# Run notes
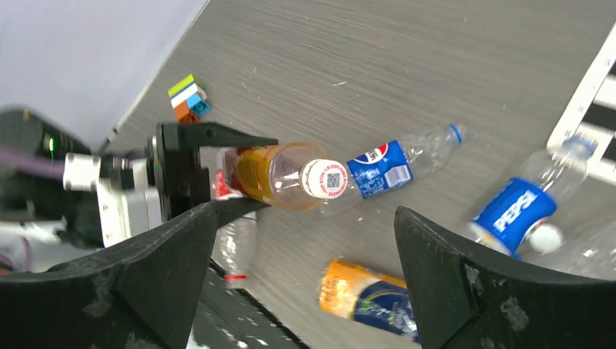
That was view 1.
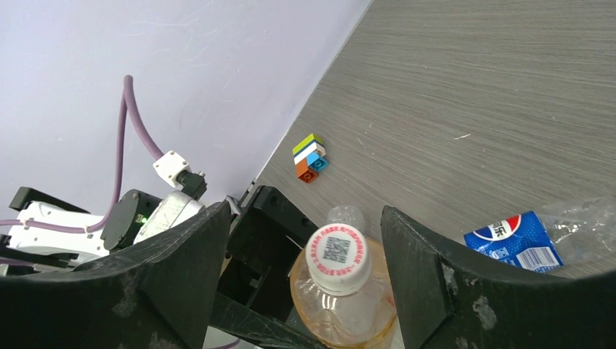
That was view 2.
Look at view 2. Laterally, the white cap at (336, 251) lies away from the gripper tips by 0.6 in to the right.
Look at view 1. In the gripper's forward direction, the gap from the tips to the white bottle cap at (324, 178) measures 2.5 in.
